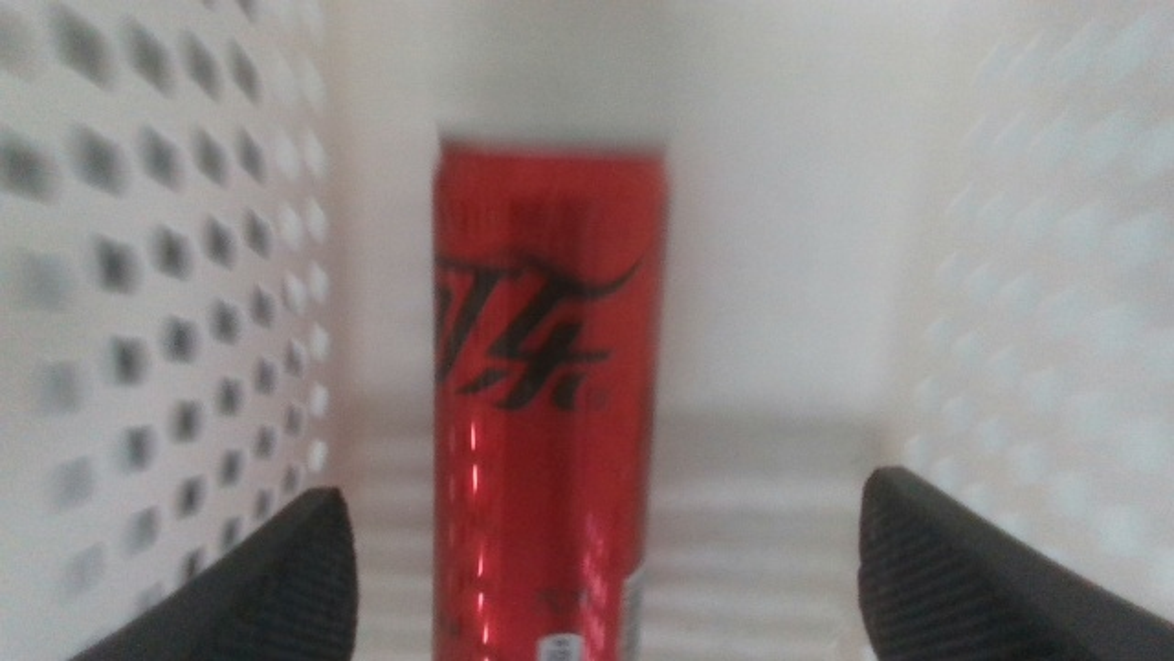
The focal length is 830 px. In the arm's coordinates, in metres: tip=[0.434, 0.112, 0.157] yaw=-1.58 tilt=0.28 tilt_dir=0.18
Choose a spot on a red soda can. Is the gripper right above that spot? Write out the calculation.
Red soda can: pixel (547, 395)
Going straight down, the gripper lands at: (628, 436)
Offset right in the picture ≈ -0.016 m
Offset up in the picture ≈ 0.011 m
Picture right, in the arm's axes = (cos(yaw), sin(yaw)) = (cos(-1.58), sin(-1.58)) = (-0.009, -1.000)
Picture up, in the arm's axes = (-sin(yaw), cos(yaw)) = (1.000, -0.009)
Move = offset right × picture right + offset up × picture up = -0.016 × (-0.009, -1.000) + 0.011 × (1.000, -0.009) = (0.011, 0.016) m
Target = tip + move = (0.434, 0.112) + (0.011, 0.016) = (0.445, 0.128) m
Length of the move = √(0.011² + 0.016²) = 0.019 m
Lined up (within 0.02 m)? 0.019 < 0.02, so yes
